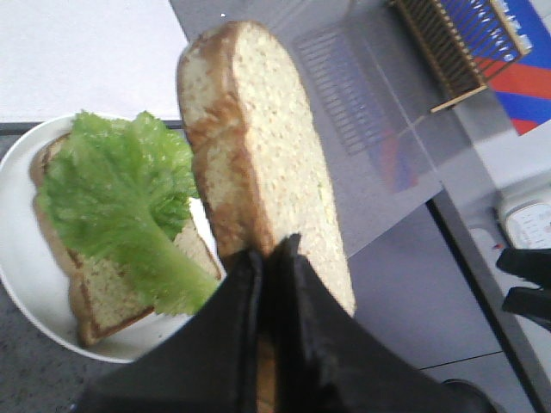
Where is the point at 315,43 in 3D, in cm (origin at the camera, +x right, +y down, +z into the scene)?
(7.4, -27.0, 79.5)

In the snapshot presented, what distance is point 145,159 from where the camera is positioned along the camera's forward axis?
1.013 feet

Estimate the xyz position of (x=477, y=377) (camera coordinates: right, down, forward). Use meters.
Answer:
(0.486, 0.460, 1.030)

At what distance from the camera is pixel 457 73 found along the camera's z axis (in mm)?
1306

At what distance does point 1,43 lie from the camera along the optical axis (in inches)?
12.18

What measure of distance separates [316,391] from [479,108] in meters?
1.574

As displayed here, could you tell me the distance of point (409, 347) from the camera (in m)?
1.105

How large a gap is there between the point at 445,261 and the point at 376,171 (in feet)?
1.366

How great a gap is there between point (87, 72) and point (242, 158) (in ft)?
0.965

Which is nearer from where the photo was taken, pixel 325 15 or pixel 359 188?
pixel 359 188

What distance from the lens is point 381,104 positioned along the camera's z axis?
3.039 ft

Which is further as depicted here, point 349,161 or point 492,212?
point 492,212

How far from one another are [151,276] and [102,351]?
0.166 ft

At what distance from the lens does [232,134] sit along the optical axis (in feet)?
0.389

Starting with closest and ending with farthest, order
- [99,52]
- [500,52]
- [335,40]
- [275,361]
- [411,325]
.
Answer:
[275,361]
[99,52]
[335,40]
[411,325]
[500,52]

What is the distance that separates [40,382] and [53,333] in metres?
0.030

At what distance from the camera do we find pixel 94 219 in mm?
268

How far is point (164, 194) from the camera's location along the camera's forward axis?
11.84 inches

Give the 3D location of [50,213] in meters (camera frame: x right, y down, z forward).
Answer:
(-0.140, 0.016, 0.264)

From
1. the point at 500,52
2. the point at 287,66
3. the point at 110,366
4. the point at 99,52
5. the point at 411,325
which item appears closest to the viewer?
the point at 287,66

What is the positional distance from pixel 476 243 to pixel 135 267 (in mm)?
905

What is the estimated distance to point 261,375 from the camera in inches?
4.56

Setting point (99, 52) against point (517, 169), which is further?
point (517, 169)
